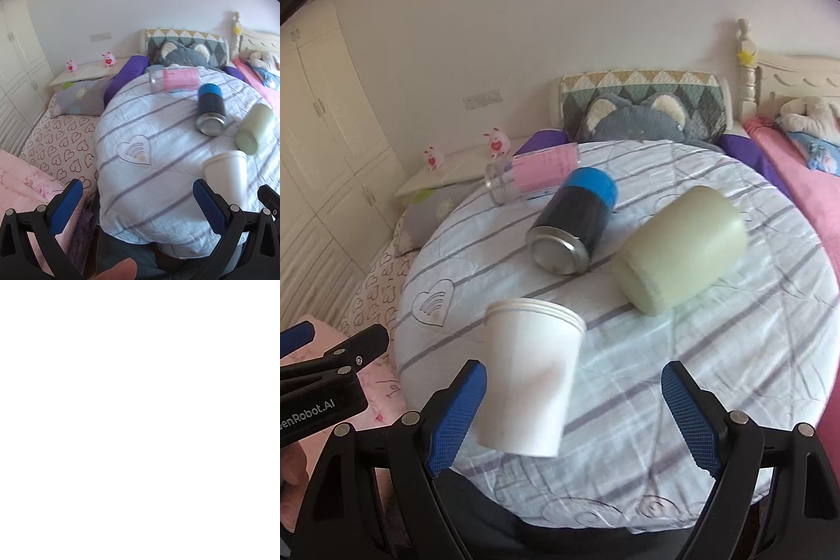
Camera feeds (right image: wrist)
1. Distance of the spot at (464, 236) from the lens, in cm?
35.1 centimetres.
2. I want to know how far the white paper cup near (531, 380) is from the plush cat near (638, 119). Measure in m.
0.920 metres.
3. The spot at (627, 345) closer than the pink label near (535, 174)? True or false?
True.
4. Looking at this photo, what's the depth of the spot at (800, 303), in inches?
6.6 inches.
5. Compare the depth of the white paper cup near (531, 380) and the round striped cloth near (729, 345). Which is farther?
The round striped cloth.
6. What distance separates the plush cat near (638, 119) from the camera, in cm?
76.7 centimetres.
